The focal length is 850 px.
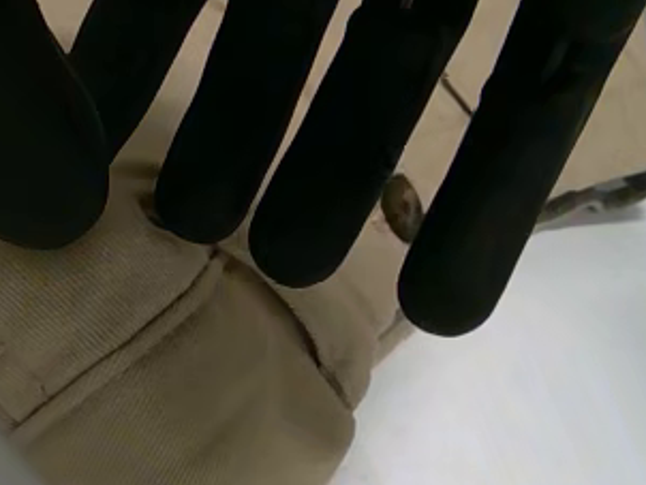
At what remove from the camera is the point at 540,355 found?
0.267m

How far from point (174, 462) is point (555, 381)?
15.6 centimetres

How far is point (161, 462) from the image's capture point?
136 millimetres

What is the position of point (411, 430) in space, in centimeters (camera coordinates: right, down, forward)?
(2.0, 4.4, 20.1)

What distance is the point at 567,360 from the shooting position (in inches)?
10.93

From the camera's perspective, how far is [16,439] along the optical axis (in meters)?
0.126

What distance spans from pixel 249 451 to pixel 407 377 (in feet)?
0.241

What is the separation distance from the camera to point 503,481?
21.3 centimetres

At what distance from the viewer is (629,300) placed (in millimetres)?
348

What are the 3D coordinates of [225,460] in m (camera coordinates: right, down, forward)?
(-0.017, 0.038, 0.143)

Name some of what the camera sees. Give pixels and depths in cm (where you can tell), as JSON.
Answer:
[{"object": "button", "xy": [396, 201]}, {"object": "waistband", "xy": [176, 443], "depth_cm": 13.9}]

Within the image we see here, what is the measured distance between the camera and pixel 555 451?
238 millimetres

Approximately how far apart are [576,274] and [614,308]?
21 mm

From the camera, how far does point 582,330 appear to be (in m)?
0.299
